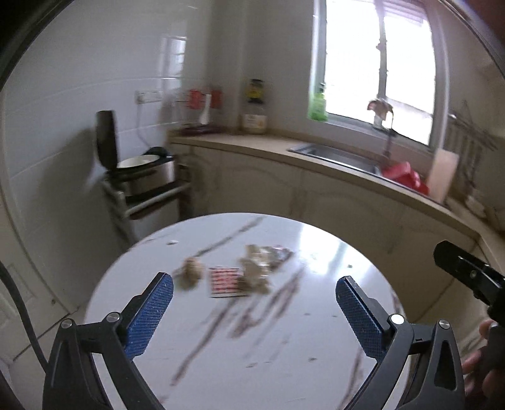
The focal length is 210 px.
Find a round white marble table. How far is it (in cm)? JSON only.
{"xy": [284, 362], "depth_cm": 22.3}
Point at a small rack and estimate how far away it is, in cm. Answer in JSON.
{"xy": [157, 198], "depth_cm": 93.2}
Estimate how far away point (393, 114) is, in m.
0.805
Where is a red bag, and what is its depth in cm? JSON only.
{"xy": [405, 176], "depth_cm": 74.3}
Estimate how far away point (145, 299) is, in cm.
8.4
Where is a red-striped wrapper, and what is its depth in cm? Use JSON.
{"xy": [225, 281], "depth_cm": 34.5}
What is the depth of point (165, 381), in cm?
18.0
